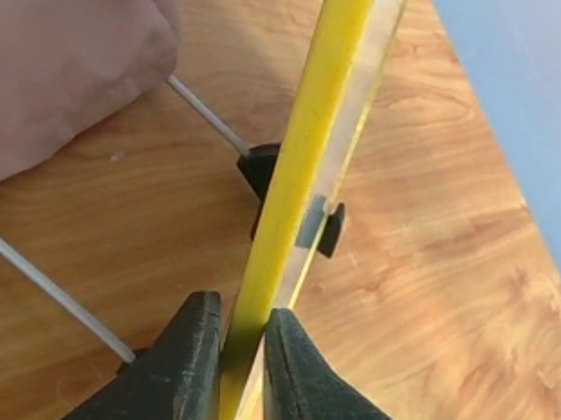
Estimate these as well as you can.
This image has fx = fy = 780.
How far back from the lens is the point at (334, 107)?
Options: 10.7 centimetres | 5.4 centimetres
10.7 centimetres
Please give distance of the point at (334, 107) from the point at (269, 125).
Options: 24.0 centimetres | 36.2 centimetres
36.2 centimetres
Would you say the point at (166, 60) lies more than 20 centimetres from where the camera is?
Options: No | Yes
Yes
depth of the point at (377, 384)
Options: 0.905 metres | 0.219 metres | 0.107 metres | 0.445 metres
0.445 metres
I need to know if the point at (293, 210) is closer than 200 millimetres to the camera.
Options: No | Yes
Yes
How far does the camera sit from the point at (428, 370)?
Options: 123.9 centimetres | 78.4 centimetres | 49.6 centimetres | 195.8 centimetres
49.6 centimetres
